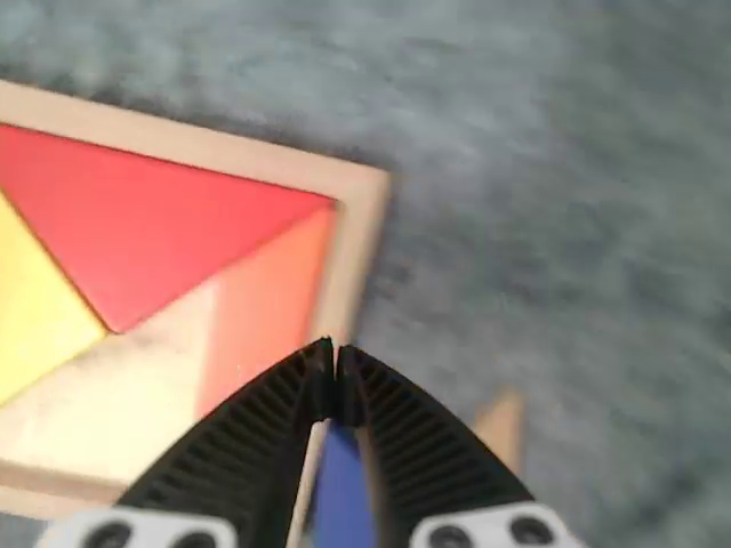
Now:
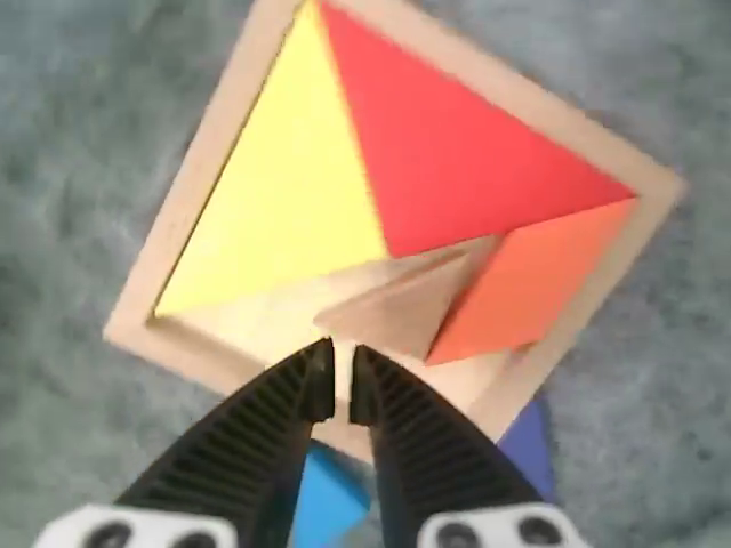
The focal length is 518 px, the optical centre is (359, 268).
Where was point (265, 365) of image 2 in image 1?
hidden
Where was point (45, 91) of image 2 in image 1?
out of view
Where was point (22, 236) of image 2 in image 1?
out of view
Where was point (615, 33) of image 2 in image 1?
[348, 56]
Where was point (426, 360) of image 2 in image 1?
hidden
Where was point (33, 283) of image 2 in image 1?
out of view
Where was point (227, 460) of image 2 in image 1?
on the gripper
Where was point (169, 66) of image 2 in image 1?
out of view
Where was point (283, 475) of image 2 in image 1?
on the gripper
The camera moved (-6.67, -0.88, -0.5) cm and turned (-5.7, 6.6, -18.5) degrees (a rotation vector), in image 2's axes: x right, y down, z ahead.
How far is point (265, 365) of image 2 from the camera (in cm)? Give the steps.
Match in image 1: hidden, so can't triangulate
Estimated depth ≈ 16.7 cm
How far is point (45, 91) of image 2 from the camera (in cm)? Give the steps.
Match in image 1: out of view, so can't triangulate
Estimated depth ≈ 14.4 cm
